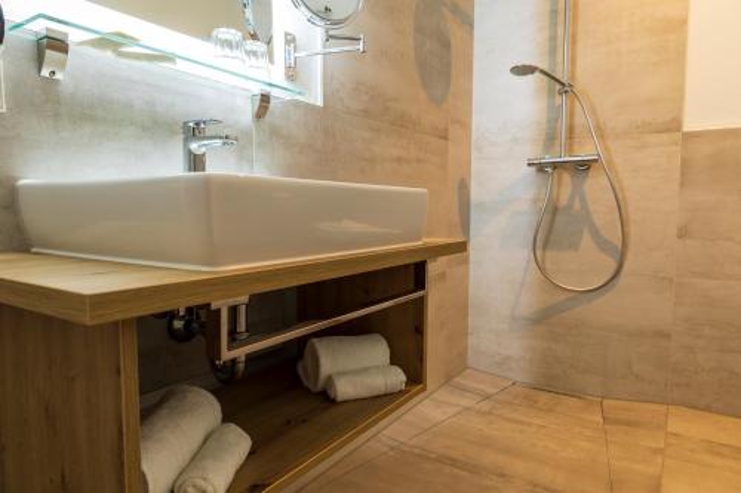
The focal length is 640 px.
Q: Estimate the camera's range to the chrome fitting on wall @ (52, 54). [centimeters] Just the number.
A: 103.2
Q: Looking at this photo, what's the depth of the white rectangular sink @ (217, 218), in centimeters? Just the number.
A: 88.5
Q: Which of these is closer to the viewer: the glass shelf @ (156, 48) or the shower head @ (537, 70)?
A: glass shelf
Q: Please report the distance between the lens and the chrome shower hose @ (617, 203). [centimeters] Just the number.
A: 198.6
